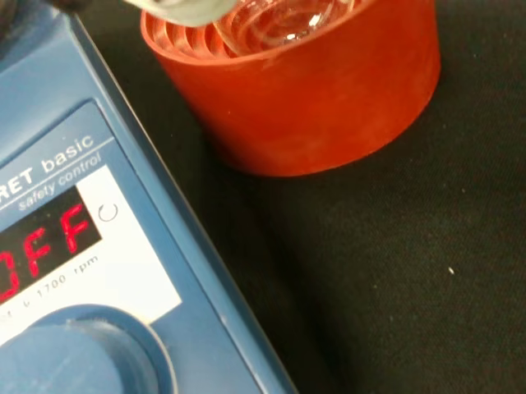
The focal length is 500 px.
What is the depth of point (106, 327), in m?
0.10
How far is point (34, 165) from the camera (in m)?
0.12
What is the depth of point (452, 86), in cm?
17.0
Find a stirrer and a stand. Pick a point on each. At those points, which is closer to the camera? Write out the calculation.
Stirrer: pixel (74, 278), depth ≈ 10.9 cm
Stand: pixel (329, 99), depth ≈ 14.3 cm
Comparison: 10.9 < 14.3
Closer to the camera: stirrer
